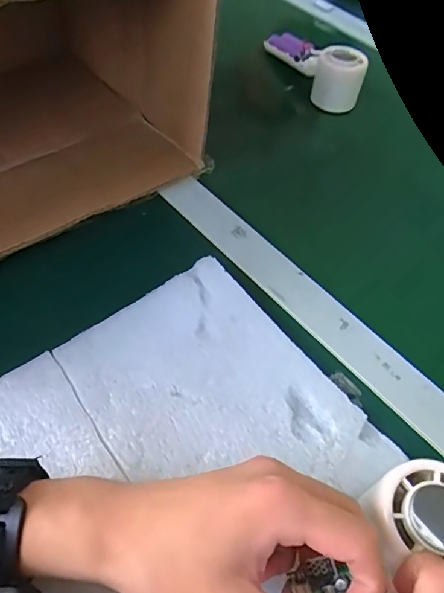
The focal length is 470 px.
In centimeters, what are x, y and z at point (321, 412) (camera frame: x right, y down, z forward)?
(6.7, 7.8, 31.5)

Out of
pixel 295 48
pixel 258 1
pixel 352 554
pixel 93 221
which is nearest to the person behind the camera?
pixel 352 554

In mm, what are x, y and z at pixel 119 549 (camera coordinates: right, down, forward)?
(-42, 105, 195)

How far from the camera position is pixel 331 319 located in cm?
37.6

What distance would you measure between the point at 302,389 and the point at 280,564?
113 mm

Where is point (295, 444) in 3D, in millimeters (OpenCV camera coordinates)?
(47, 94, 301)

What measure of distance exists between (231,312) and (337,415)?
10.4 cm

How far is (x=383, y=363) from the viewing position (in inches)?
13.96

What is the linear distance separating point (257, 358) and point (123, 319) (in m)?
0.101

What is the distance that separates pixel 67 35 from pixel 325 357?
44.1 centimetres

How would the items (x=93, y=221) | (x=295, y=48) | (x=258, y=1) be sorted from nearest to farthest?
(x=93, y=221) → (x=295, y=48) → (x=258, y=1)

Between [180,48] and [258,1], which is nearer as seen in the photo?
[180,48]

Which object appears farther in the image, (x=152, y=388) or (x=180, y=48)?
(x=180, y=48)

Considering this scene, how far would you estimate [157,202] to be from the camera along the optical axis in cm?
43.0

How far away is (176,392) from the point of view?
0.314 m

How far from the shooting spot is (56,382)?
0.309 meters

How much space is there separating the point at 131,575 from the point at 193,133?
14.51 inches

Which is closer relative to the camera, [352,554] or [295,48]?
[352,554]

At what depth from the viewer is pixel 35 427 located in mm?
290

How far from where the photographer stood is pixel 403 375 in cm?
34.7

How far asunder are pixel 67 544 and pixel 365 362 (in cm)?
24.4

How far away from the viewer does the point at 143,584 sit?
0.626 ft

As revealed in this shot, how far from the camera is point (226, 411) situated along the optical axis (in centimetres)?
30.9
